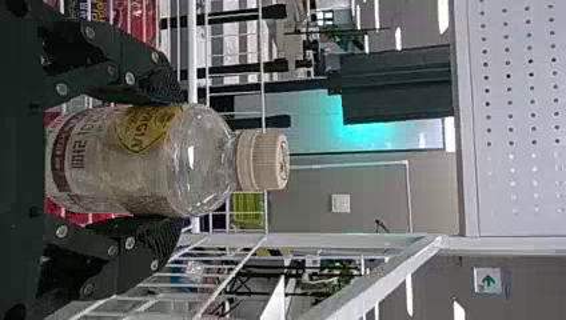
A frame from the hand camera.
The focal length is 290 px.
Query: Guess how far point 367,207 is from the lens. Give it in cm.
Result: I'd estimate 192.3 centimeters.
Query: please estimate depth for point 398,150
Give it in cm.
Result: Roughly 195.2 centimeters.
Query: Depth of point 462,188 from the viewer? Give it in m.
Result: 0.345 meters, roughly.
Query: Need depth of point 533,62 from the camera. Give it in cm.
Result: Approximately 33.9 centimeters.
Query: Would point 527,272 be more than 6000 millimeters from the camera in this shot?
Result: no
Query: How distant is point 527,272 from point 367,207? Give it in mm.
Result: ~1659 millimeters
